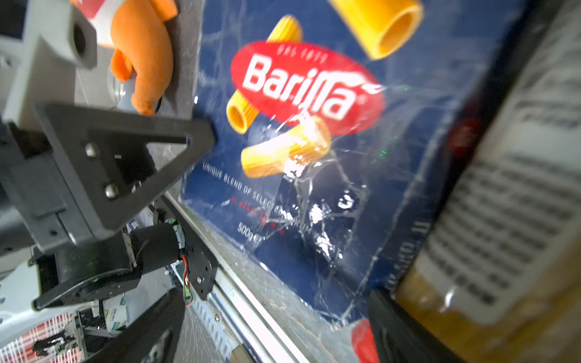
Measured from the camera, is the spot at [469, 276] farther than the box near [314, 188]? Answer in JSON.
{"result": false}
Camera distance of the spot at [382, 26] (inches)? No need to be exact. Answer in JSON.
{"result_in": 3}
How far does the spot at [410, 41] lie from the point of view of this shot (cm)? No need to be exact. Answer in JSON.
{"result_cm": 7}
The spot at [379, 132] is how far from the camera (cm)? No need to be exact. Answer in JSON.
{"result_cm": 8}
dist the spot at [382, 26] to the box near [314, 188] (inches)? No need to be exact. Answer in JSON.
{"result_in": 3}
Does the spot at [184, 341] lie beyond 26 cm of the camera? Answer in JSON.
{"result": true}
